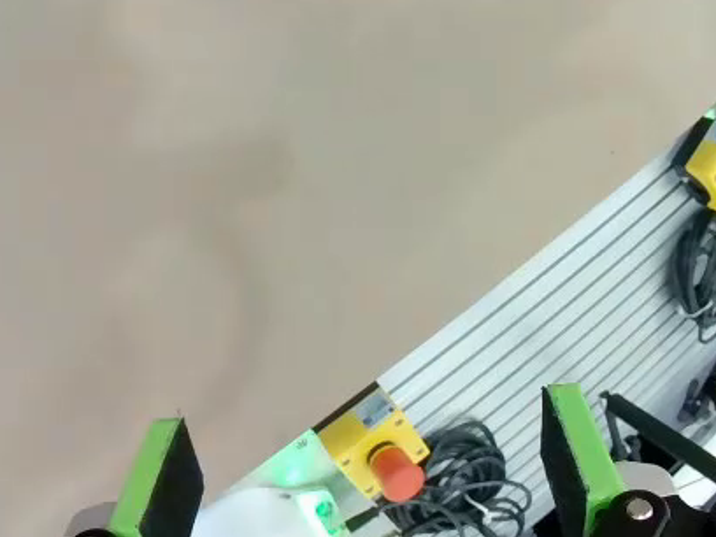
Question: Between the surface at (329, 262) and the surface at (344, 90), what's the distance?
a. 9.5 centimeters b. 5.8 centimeters
Answer: a

Question: Between the surface at (536, 58) and the surface at (109, 481), what's the distance?
a. 16.3 centimeters b. 35.8 centimeters
Answer: b

Question: Between the surface at (379, 44) and the surface at (594, 237), what's the distance?
a. 21.7 centimeters b. 41.6 centimeters
Answer: b

Question: Which is further off, the surface at (536, 58) or the surface at (594, 237)?
a. the surface at (536, 58) b. the surface at (594, 237)
Answer: b

Question: Say whether the surface at (379, 44) is located less than 10 centimeters from the camera that shot this.
a. No b. Yes
Answer: a

Question: Camera-to-surface at (344, 90) range?
a. 15.1 centimeters b. 10.5 centimeters c. 31.3 centimeters d. 21.7 centimeters
Answer: c

Question: Along the viewing direction, how far away is the surface at (92, 92)?
a. 12.4 centimeters b. 26.0 centimeters c. 54.6 centimeters d. 5.9 centimeters
Answer: b

